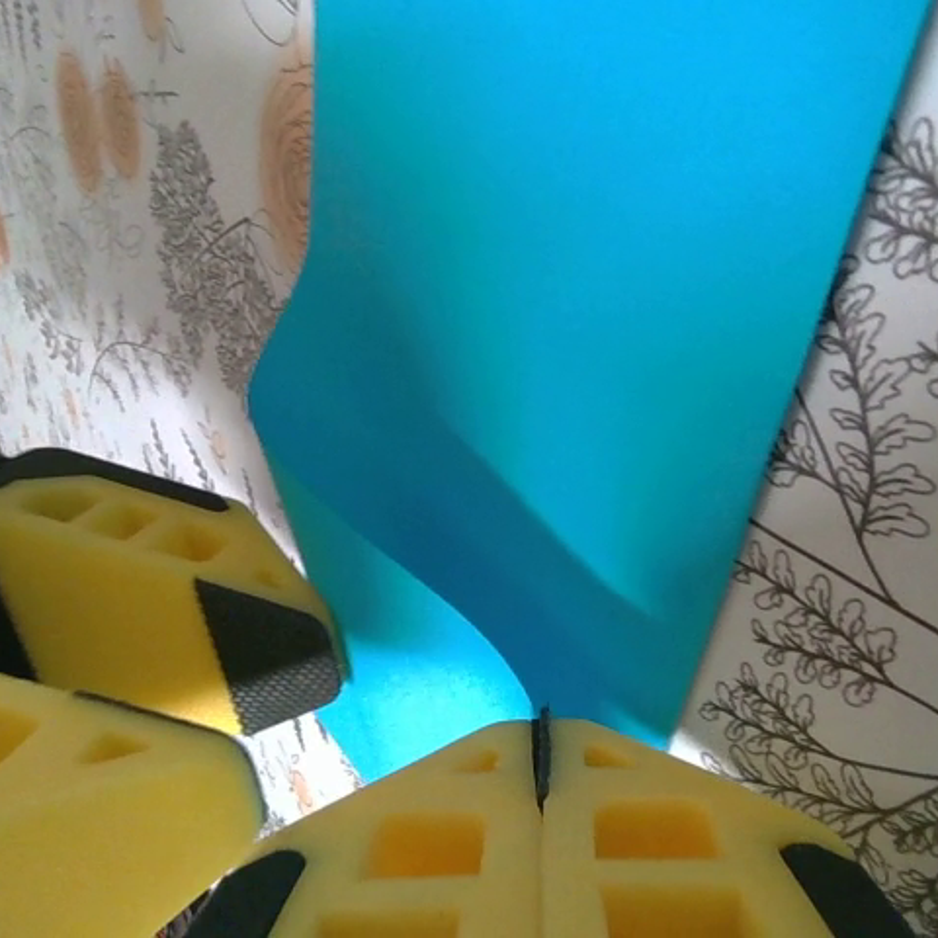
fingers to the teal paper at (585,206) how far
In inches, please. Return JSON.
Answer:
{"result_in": 2.6}
